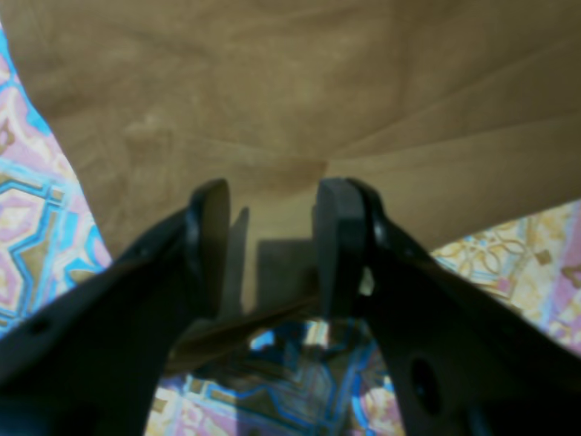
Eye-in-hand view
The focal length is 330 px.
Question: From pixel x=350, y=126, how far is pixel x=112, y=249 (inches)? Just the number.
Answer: 5.8

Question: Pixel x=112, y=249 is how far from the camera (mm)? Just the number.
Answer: 178

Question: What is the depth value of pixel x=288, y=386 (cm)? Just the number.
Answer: 18.4

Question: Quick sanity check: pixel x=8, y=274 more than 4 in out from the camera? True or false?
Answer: True.

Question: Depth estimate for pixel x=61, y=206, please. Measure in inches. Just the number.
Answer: 7.1

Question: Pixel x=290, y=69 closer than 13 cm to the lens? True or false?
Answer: False.

